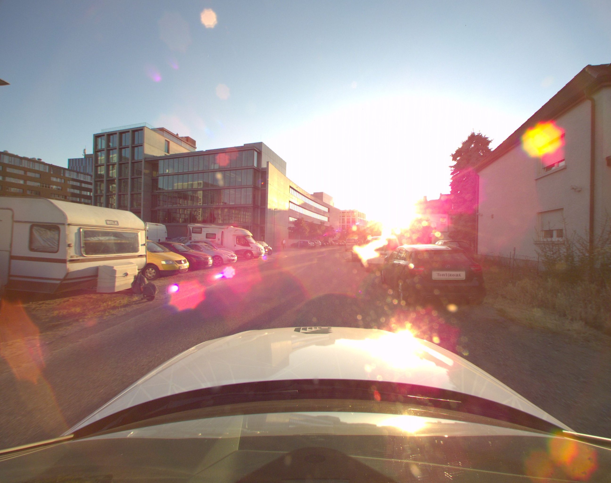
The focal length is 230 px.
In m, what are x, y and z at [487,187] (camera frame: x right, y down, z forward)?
(10.69, -3.15, 13.75)

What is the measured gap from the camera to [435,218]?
34.3 metres

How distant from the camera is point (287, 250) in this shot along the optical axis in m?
37.0

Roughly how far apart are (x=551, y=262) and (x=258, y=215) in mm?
40870

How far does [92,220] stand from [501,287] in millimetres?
11244

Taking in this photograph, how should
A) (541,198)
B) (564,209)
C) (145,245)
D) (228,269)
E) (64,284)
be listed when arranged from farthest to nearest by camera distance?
1. (228,269)
2. (541,198)
3. (564,209)
4. (145,245)
5. (64,284)

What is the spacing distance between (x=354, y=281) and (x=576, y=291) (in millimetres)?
5713

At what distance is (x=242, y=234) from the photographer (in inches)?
738

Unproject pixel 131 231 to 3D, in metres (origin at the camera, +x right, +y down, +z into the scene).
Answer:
(-4.98, -0.22, 6.38)

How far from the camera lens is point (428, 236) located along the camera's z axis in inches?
1196

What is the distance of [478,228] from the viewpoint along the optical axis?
14.8 metres

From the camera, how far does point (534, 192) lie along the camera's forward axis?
381 inches

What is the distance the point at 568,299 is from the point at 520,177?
8.00m

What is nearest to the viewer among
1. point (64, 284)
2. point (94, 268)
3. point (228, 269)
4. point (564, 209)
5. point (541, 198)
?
point (64, 284)

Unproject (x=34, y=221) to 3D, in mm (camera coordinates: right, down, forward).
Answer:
(-5935, -405, 4931)

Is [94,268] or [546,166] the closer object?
[94,268]

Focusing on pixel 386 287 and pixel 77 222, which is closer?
pixel 77 222

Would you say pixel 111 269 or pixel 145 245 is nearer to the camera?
pixel 111 269

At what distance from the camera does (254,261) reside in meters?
17.6

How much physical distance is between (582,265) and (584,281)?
32.5 inches

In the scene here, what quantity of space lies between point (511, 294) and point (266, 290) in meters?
6.89

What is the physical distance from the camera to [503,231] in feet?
39.1

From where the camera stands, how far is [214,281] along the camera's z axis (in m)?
8.92
